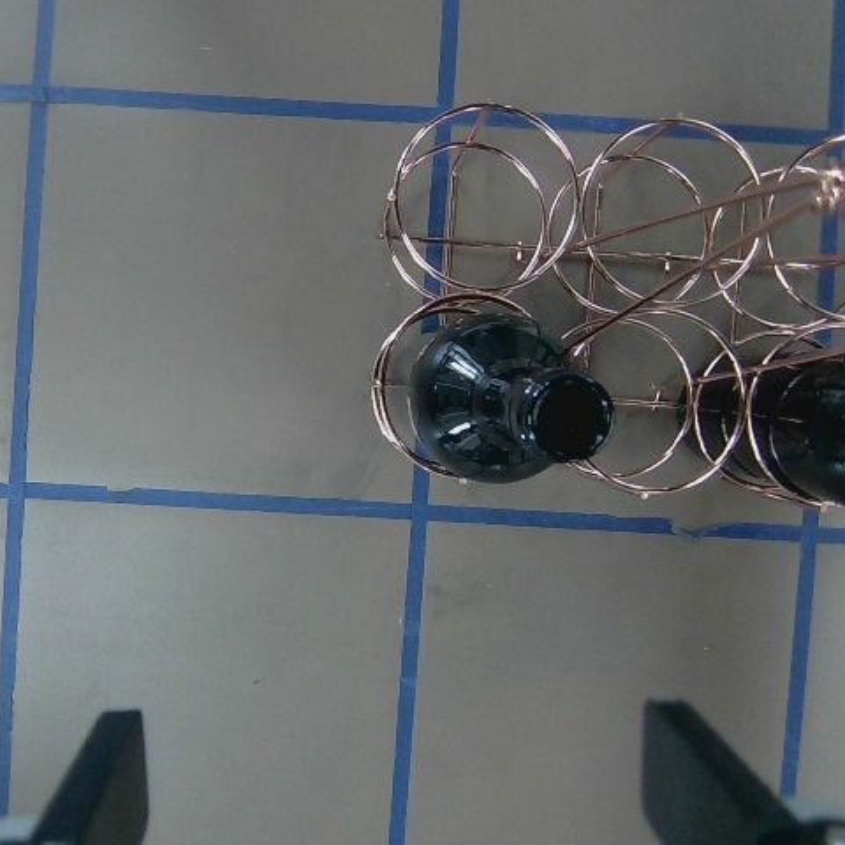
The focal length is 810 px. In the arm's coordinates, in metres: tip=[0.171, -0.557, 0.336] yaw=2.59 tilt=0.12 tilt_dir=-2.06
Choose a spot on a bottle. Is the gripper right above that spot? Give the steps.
Bottle: at (521, 391)
Where the gripper would land: (354, 535)
Offset right in the image ~ 0.047 m
Offset up in the image ~ 0.070 m
Image right, in the arm's axes = (cos(yaw), sin(yaw)) = (cos(2.59), sin(2.59)) = (-0.852, 0.524)
Image up, in the arm's axes = (-sin(yaw), cos(yaw)) = (-0.524, -0.852)
Move = offset right * image right + offset up * image up = 0.047 * (-0.852, 0.524) + 0.070 * (-0.524, -0.852) = (-0.077, -0.035) m
Target = tip + move = (0.171, -0.557) + (-0.077, -0.035) = (0.094, -0.592) m
Distance to move = sqrt((-0.077)**2 + (-0.035)**2) = 0.085 m
Lined up (within 0.02 m)? 0.085 >= 0.02, so no
